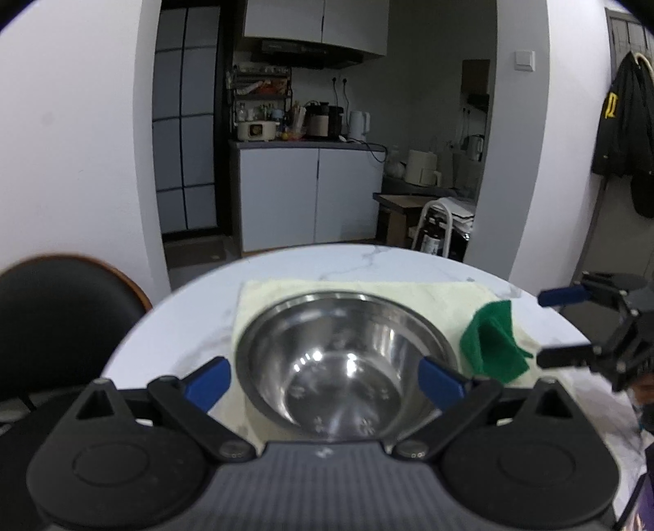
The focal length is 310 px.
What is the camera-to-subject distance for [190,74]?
62.71 inches

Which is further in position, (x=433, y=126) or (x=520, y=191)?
(x=433, y=126)

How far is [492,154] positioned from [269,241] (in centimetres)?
142.5

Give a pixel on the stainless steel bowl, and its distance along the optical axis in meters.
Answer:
[345, 363], 0.252 meters

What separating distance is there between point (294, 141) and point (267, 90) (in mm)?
515

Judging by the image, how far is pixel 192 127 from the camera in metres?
1.815

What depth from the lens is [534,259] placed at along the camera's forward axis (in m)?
1.062

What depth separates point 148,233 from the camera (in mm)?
534

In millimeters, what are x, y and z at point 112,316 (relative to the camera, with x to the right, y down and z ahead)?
(-331, 44, 389)

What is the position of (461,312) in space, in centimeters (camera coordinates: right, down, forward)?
(17.3, 3.0, 35.1)

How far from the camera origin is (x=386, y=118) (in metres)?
2.240

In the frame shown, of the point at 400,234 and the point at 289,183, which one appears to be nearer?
the point at 400,234

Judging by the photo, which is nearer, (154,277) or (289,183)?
(154,277)

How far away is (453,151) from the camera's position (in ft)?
6.702

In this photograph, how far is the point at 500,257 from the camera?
3.483ft

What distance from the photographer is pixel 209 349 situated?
265 millimetres

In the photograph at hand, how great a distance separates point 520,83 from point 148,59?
1.181m

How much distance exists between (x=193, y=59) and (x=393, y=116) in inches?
66.34
